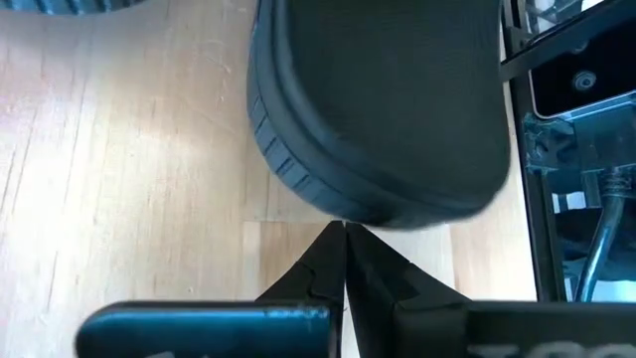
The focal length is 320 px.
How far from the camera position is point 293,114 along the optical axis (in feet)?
0.291

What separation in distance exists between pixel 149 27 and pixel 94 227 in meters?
0.065

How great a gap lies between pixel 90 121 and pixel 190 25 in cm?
4.5

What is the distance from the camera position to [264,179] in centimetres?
10.9

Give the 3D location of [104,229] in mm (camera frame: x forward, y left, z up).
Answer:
(88, 60, -13)

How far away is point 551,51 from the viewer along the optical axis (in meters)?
0.150

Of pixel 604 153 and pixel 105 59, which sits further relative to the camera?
pixel 604 153

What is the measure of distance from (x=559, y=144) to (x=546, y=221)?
1.55 inches

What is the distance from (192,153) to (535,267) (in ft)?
0.533

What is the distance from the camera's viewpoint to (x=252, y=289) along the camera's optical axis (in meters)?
0.101

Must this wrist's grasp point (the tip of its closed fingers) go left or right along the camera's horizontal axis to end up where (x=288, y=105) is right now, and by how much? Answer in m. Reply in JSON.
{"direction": "left", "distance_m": 0.019}

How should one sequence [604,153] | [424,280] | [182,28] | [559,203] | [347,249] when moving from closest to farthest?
[424,280]
[347,249]
[182,28]
[604,153]
[559,203]

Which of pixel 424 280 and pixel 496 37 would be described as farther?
pixel 496 37

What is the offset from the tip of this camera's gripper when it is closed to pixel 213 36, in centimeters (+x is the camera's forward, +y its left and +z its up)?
(0.2, 4.7, 7.0)

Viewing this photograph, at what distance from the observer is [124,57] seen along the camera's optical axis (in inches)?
3.88

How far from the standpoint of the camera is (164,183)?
9.6 cm

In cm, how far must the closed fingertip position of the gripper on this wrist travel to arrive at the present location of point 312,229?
1.4

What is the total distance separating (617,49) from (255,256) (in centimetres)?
16.5

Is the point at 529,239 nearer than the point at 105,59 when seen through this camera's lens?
No

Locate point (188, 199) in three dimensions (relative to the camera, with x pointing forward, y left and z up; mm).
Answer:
(98, 40, -5)

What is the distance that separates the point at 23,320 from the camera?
78 mm

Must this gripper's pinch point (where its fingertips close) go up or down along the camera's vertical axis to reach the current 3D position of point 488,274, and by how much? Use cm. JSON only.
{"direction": "down", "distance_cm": 2.2}

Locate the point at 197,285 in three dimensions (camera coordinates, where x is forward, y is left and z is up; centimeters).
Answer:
(9.5, 3.6, -3.1)

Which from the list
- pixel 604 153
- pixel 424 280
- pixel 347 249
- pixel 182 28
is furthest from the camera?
pixel 604 153

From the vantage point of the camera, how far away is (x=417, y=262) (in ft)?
0.420

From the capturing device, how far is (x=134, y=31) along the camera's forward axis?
10.1 cm

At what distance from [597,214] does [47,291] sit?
8.14 inches
